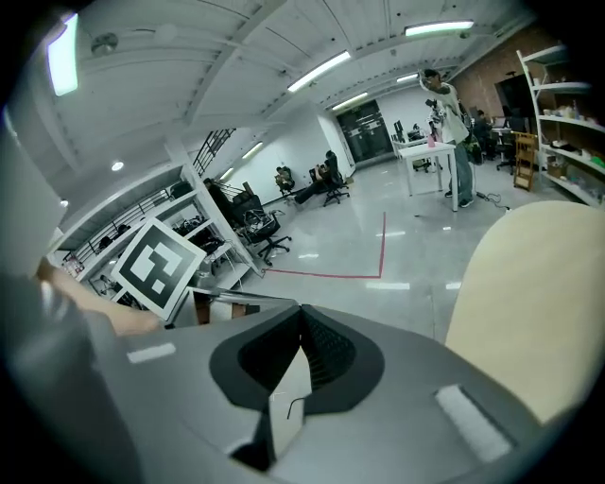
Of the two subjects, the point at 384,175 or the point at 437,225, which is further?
the point at 384,175

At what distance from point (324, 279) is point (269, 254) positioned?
1.353 m

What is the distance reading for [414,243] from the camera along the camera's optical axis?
1.222 meters

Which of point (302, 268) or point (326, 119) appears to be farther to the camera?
point (326, 119)

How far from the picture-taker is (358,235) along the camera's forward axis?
1.791 m

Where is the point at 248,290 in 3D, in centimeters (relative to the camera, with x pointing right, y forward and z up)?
(-75.2, 181.4, -72.7)

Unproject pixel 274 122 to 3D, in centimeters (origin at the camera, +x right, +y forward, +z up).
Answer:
(-82.2, 341.4, 327.5)

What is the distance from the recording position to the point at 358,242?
5.504ft

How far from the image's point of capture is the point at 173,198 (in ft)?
4.768

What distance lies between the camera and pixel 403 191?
2.275m

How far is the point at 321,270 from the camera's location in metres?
1.543

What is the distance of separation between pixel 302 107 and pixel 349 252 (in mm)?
4625

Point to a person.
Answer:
[455, 113]

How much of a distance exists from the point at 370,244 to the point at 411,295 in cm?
77.3

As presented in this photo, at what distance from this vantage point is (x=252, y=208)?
2.392 meters

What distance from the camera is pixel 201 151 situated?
4767 millimetres

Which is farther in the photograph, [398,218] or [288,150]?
[288,150]

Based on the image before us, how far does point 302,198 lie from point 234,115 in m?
2.565
